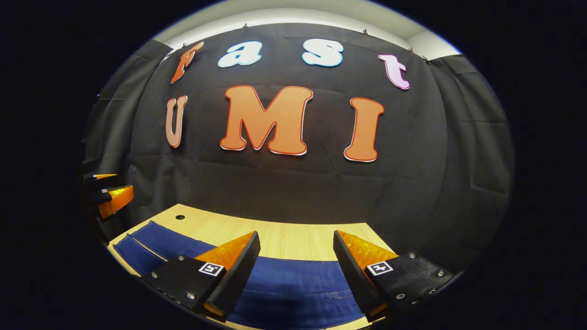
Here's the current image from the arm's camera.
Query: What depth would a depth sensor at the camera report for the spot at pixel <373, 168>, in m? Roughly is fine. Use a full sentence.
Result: In this image, the depth of the spot at pixel <373, 168> is roughly 0.61 meters.
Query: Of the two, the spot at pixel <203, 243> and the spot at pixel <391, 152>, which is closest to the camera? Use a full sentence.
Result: Between the spot at pixel <391, 152> and the spot at pixel <203, 243>, the nearer to the camera turns out to be the spot at pixel <203, 243>.
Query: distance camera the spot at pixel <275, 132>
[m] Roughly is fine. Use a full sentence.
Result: In this image, the depth of the spot at pixel <275, 132> is roughly 0.55 meters.
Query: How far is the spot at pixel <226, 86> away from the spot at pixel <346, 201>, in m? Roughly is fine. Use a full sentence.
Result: The distance separating the spot at pixel <226, 86> and the spot at pixel <346, 201> is roughly 0.82 meters.
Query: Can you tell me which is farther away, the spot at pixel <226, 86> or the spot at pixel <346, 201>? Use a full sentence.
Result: From the camera's viewpoint, the farther of the spot at pixel <226, 86> and the spot at pixel <346, 201> is the spot at pixel <346, 201>.
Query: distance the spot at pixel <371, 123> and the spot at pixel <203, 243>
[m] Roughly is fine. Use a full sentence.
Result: The distance separating the spot at pixel <371, 123> and the spot at pixel <203, 243> is roughly 0.91 meters.
